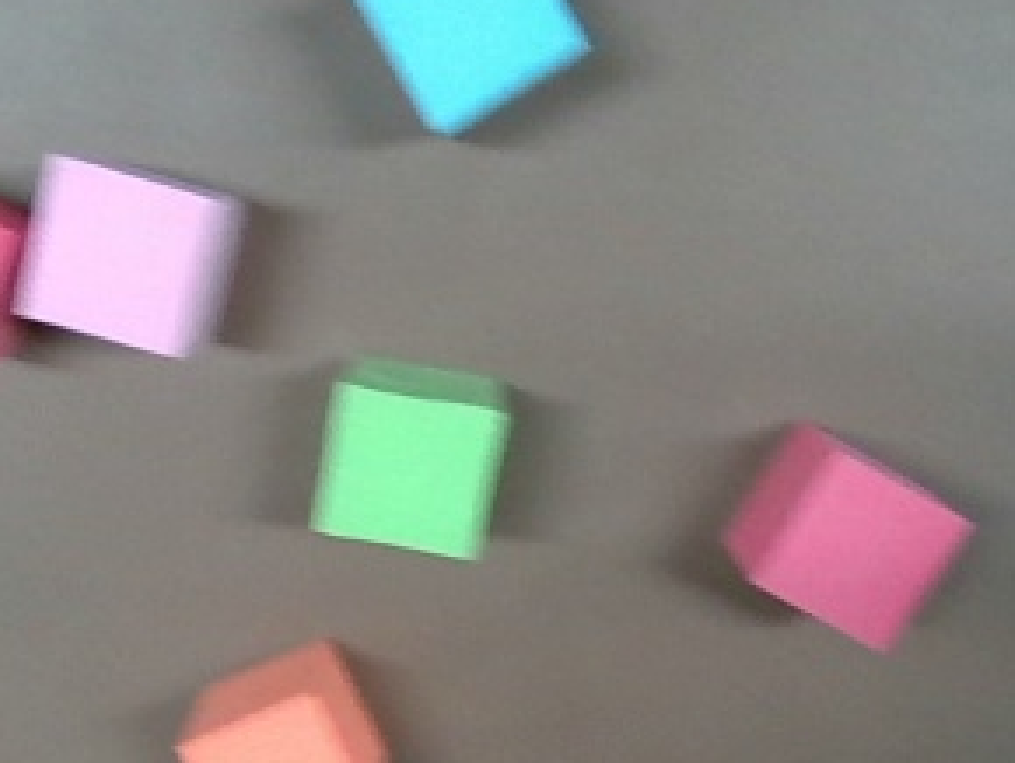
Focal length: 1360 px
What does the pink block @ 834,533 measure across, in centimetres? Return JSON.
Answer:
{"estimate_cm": 8.0}
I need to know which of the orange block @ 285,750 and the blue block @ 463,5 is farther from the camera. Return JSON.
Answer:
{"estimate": "orange block"}
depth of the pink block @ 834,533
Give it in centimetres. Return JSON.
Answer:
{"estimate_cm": 51.5}
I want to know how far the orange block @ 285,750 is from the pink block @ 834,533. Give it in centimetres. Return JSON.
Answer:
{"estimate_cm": 23.0}
